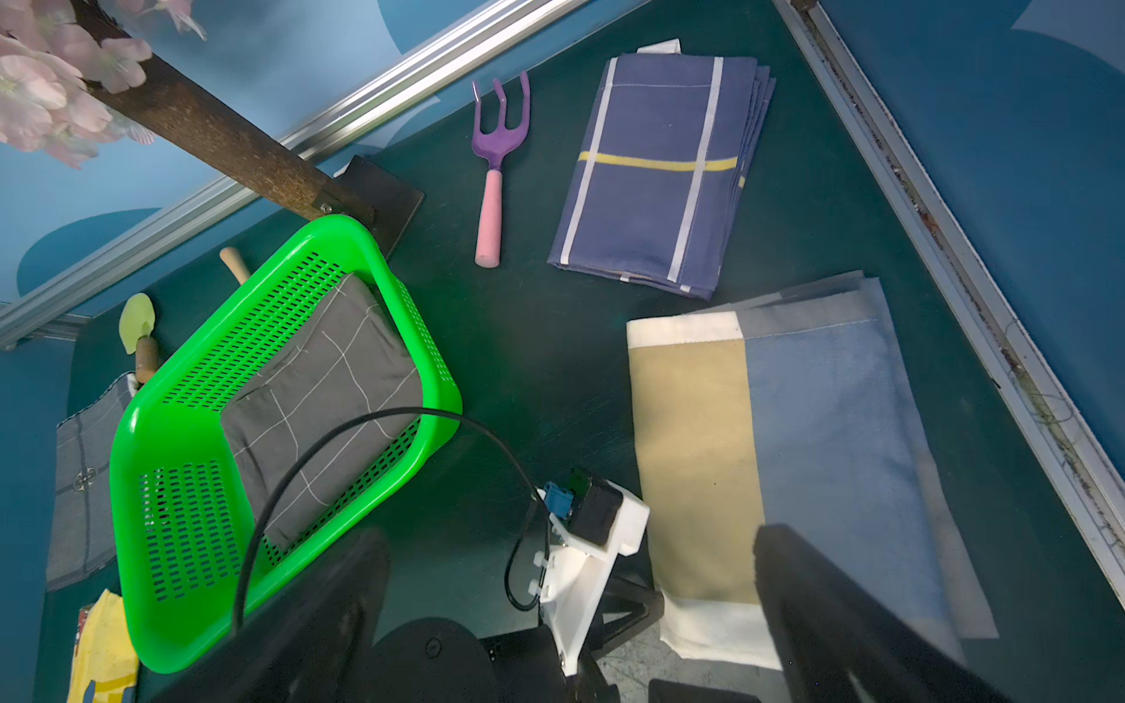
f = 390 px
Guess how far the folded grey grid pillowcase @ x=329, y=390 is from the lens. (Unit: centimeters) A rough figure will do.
44
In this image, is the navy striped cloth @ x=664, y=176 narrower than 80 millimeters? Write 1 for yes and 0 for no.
0
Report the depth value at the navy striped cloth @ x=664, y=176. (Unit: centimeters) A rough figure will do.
38
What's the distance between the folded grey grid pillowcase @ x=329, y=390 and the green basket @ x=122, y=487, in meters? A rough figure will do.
0.22
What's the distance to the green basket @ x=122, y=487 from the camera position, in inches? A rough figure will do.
16
